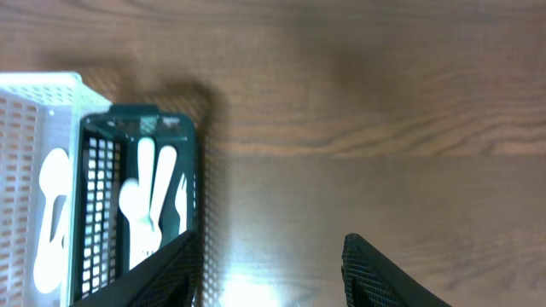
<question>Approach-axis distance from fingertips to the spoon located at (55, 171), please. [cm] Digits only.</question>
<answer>25.4</answer>
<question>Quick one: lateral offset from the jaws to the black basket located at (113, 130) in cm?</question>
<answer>left by 19.4</answer>
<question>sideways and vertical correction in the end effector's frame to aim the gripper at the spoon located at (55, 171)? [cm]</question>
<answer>left by 29.3 and down by 10.8</answer>
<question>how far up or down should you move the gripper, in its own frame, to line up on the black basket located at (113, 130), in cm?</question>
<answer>down by 4.5</answer>
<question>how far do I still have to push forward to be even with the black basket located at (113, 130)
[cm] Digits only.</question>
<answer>24.4</answer>
